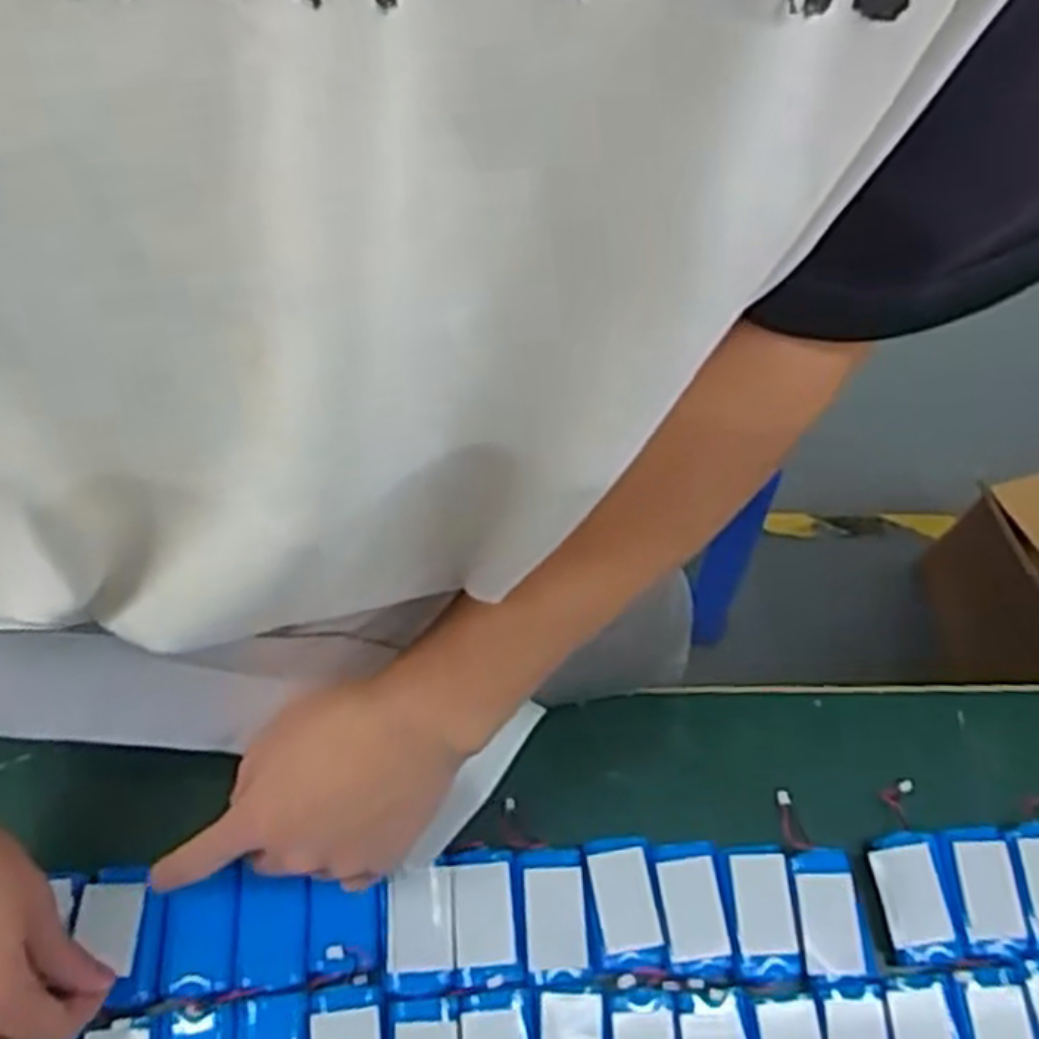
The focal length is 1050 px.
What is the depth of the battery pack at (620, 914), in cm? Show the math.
Endpoints: (615, 841), (636, 970)
Real span ≈ 7.0 cm
Span in pixels = √((636 - 615)² + (970 - 841)²) = 131 px
Depth = focal length · real span / span in pixels = 1050 · 7.0 / 131 = 56.1 cm
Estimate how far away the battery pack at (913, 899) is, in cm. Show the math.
Endpoints: (897, 834), (929, 964)
Real span ≈ 7.3 cm
Span in pixels = √((929 - 897)² + (964 - 834)²) = 134 px
Depth = focal length · real span / span in pixels = 1050 · 7.3 / 134 = 57.2 cm
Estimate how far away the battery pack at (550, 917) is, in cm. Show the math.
Endpoints: (548, 851), (560, 983)
Real span ≈ 7.0 cm
Span in pixels = √((560 - 548)² + (983 - 851)²) = 133 px
Depth = focal length · real span / span in pixels = 1050 · 7.0 / 133 = 55.3 cm
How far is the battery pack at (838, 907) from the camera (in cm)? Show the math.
Endpoints: (821, 849), (842, 979)
Real span ≈ 7.1 cm
Span in pixels = √((842 - 821)² + (979 - 849)²) = 132 px
Depth = focal length · real span / span in pixels = 1050 · 7.1 / 132 = 56.5 cm
